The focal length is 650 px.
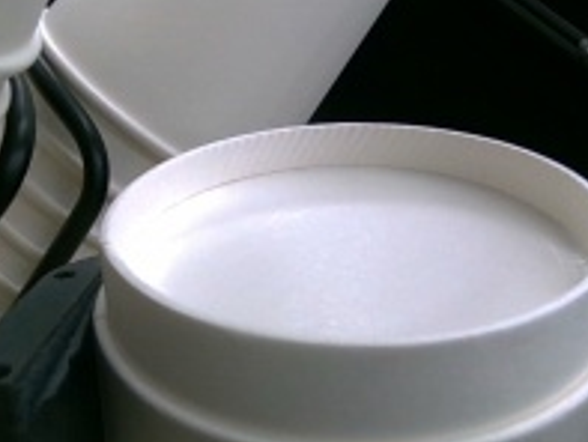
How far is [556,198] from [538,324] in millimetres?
37

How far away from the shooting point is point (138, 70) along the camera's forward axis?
17.1 centimetres

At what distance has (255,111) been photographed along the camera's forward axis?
0.601ft

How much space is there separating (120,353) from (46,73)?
11.7cm

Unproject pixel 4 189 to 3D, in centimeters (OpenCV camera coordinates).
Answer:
(-6.4, -0.7, 14.2)

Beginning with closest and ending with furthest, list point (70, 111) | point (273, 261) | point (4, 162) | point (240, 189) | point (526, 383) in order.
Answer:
point (526, 383) → point (273, 261) → point (240, 189) → point (4, 162) → point (70, 111)

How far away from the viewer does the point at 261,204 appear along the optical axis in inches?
3.93

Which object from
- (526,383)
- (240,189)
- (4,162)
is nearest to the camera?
(526,383)

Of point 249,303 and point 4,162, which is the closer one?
point 249,303

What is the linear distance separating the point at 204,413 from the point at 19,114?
0.352ft

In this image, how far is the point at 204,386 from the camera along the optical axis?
6.3 centimetres

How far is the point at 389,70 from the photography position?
131.9cm

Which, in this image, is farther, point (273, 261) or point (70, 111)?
point (70, 111)

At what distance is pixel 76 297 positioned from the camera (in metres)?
0.08

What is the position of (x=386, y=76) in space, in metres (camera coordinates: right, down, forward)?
(0.185, -0.290, 1.323)

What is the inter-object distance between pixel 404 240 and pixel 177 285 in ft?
0.10

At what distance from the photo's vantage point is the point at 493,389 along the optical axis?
60 mm

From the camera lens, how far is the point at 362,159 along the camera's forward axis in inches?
4.60

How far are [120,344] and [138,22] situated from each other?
120 mm

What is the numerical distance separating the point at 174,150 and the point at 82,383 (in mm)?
106

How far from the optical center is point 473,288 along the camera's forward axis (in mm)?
79

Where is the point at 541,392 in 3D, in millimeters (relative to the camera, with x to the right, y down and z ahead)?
(24, 17, 63)

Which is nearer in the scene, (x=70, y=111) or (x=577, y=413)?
(x=577, y=413)
